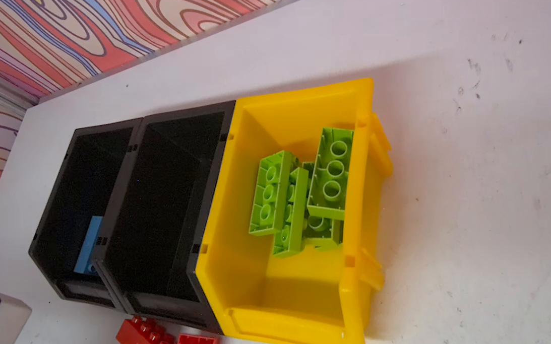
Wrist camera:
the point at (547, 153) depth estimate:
9 inches
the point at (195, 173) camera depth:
16 inches
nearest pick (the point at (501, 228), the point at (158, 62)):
The point at (501, 228)
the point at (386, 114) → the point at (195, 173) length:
9 inches
